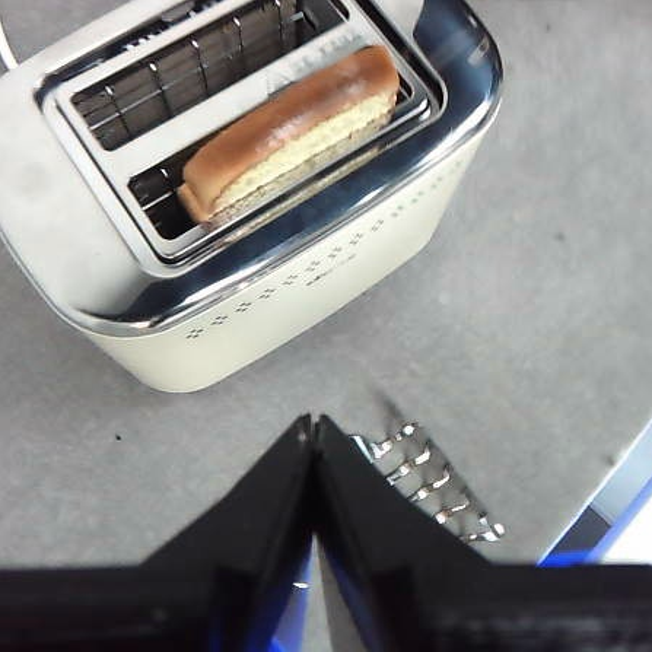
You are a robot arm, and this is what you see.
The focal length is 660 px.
### Tell me if the bread is wider than 15 mm.
yep

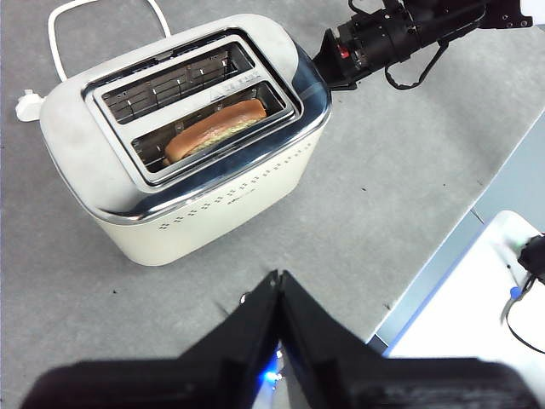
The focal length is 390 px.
### Tell me if the toaster is wider than 200 mm.
yep

